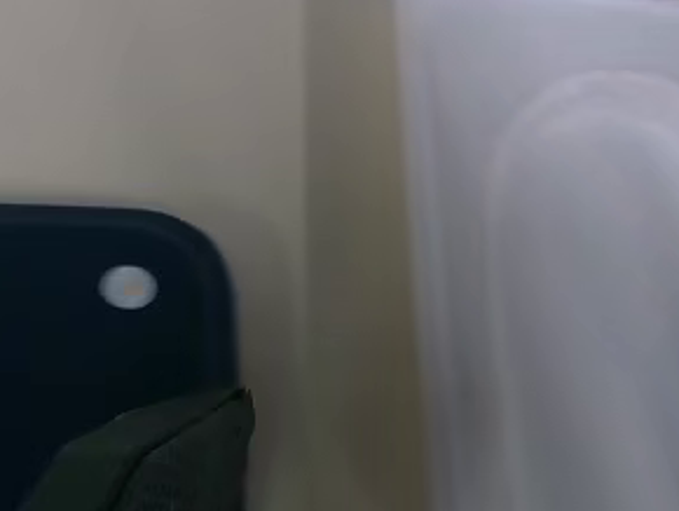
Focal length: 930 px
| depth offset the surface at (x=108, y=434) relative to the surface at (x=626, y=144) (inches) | -3 |
